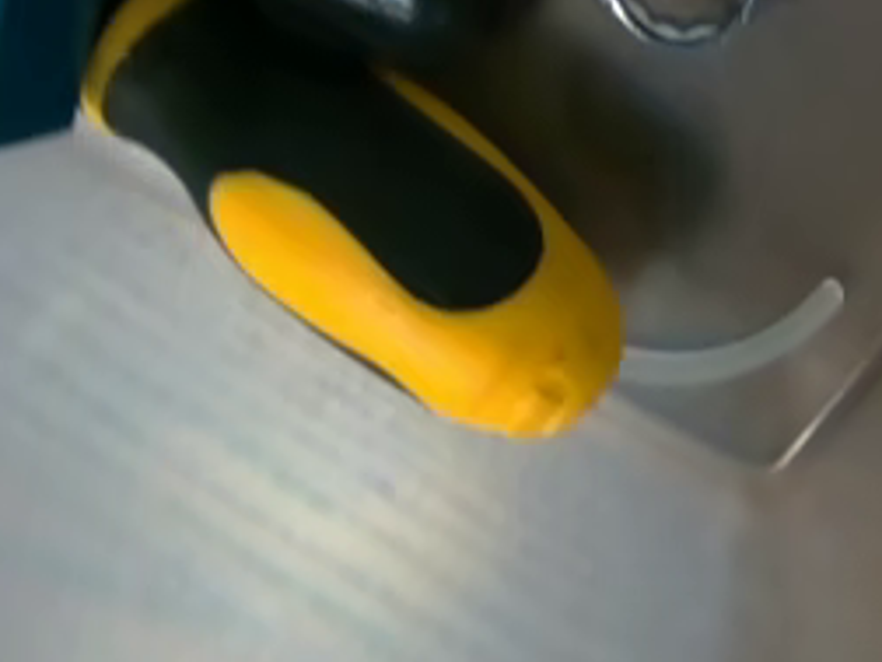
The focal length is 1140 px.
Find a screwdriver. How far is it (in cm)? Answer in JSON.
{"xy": [376, 215], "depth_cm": 12.6}
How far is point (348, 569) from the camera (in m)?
0.186
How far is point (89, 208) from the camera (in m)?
0.163
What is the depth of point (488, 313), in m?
0.128
